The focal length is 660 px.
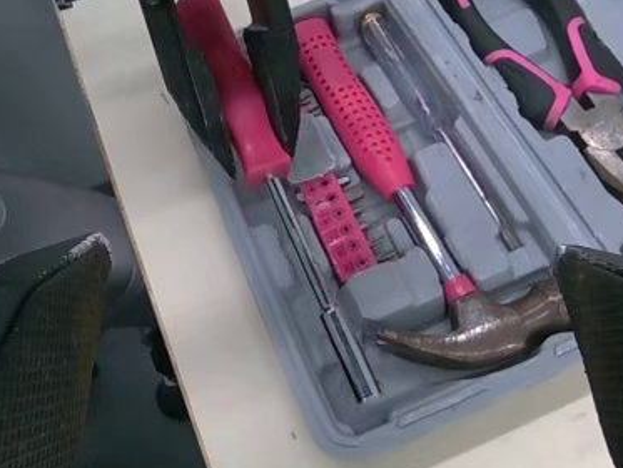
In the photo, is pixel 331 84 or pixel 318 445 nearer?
pixel 318 445

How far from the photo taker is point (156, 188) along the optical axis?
30.2 centimetres

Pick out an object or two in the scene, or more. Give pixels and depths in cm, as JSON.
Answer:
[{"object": "pliers", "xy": [598, 81], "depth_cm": 27.8}]

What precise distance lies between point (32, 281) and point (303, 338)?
7.27 inches

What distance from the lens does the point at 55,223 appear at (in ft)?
1.359

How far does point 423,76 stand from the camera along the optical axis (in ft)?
0.964

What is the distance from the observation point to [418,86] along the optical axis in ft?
0.963

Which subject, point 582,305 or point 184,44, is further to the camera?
point 184,44

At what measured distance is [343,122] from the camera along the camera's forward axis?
28.5 centimetres

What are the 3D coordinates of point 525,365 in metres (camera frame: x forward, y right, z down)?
(0.234, 0.075, 0.046)

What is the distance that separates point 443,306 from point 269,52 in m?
0.116

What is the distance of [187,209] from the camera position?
0.967 feet

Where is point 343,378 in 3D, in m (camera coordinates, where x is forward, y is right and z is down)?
(0.246, 0.011, 0.054)

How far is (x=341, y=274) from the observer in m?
0.257

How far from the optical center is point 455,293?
25.0 centimetres

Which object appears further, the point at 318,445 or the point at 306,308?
the point at 306,308

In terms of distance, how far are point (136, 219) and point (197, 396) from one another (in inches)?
3.45

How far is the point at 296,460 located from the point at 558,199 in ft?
0.468
